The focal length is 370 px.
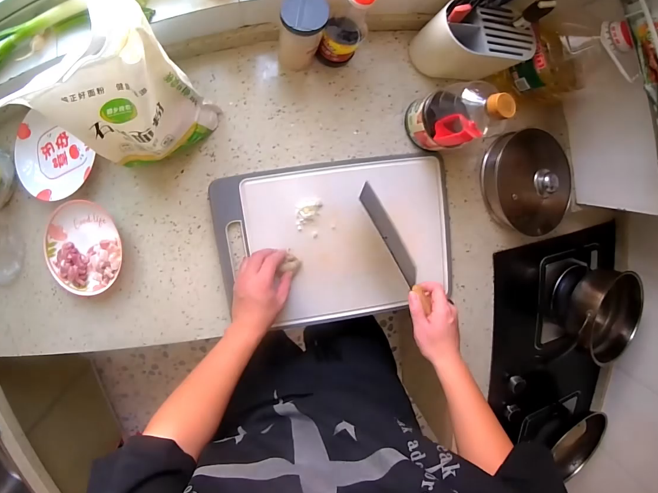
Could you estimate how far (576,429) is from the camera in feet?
2.482

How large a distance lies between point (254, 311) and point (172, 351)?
112.3cm

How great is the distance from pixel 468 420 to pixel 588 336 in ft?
1.229

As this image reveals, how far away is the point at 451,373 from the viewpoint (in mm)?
503

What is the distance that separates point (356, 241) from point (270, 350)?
0.901 feet

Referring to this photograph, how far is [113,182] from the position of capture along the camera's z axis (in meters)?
0.581

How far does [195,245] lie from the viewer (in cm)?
62.2

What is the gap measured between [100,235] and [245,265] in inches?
11.63

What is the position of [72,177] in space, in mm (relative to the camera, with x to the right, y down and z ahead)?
(-474, -129, 547)

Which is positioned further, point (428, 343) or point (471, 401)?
point (428, 343)

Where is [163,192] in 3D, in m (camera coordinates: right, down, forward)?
(-0.294, -0.098, 0.601)

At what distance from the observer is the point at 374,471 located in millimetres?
310

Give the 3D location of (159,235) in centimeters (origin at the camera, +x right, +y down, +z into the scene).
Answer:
(-30.7, -2.0, 61.3)

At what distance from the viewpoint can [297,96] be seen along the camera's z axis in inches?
23.92

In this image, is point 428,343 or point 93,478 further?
point 428,343

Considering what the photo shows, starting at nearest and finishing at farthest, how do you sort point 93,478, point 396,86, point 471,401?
point 93,478
point 471,401
point 396,86

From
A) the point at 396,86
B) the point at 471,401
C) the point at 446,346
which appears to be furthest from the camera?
the point at 396,86

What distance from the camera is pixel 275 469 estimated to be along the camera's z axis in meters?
0.303

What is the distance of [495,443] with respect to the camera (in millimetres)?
421

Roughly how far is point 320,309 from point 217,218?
0.247 metres

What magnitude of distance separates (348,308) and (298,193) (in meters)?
0.228

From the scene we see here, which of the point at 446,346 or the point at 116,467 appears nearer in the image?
the point at 116,467

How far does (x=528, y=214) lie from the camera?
27.66 inches
